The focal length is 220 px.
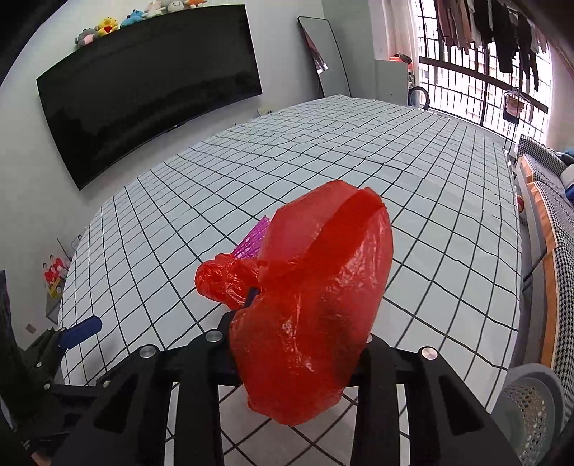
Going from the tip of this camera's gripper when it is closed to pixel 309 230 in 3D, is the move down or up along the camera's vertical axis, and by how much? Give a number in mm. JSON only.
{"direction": "up", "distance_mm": 41}

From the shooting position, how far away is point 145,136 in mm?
992

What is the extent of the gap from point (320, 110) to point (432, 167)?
50.6 cm

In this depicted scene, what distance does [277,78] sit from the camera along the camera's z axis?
1459mm

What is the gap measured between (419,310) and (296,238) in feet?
0.537

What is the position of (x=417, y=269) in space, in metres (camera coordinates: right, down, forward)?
(0.137, 0.027, 0.204)

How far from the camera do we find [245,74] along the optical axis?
1214 millimetres

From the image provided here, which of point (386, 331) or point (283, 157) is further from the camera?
point (283, 157)

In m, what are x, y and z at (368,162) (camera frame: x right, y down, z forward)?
(0.149, -0.150, 0.366)

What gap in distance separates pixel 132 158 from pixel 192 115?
46.9 centimetres

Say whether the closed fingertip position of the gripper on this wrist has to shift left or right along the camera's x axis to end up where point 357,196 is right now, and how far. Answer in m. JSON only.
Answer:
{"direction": "right", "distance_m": 0.022}

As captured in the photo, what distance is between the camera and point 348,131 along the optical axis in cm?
49.6

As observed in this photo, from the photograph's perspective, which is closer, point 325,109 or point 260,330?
point 260,330

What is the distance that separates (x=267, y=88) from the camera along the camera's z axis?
1457mm

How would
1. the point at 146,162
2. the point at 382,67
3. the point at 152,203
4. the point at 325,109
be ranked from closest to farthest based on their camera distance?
the point at 152,203, the point at 325,109, the point at 146,162, the point at 382,67

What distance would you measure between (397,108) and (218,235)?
856 millimetres

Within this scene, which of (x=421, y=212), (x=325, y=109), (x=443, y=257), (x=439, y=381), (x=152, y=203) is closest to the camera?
(x=439, y=381)

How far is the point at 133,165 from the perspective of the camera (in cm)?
106.4

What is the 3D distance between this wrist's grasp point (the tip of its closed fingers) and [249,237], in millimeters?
113

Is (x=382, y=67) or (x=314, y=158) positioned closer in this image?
(x=314, y=158)

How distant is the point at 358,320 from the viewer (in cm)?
6.8

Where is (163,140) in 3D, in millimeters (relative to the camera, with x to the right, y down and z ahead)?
(-800, -667, 1133)

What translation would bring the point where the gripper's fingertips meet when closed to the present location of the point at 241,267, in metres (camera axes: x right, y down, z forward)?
(-0.029, -0.022, 0.003)

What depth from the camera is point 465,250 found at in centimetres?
20.6

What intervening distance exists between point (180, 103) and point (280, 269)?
4.814 feet

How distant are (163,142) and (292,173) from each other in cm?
123.6

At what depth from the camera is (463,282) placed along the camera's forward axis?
180 mm
